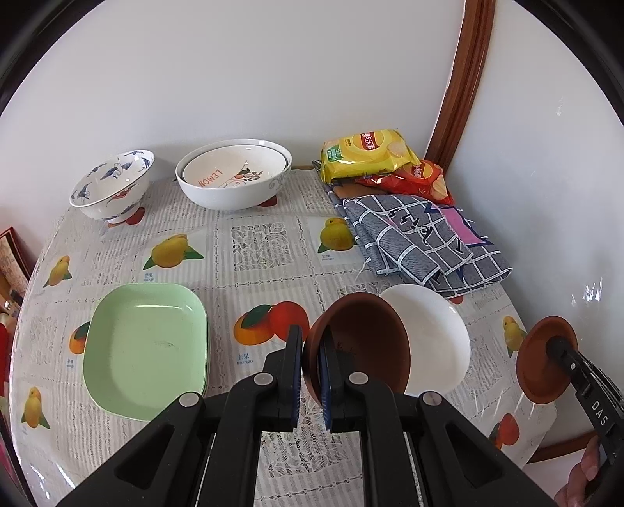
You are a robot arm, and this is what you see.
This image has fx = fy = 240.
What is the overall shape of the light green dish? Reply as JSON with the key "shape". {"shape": "rounded square"}
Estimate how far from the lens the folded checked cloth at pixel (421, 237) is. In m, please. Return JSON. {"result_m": 0.345}
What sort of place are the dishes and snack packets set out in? They are set out on a covered table against a white wall.
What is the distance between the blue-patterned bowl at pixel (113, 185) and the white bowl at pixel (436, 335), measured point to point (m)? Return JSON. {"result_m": 0.609}
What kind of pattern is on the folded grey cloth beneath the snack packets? It has a checked pattern of pale lines.
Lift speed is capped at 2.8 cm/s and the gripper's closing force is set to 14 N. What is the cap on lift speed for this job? The lift speed is capped at 2.8 cm/s.
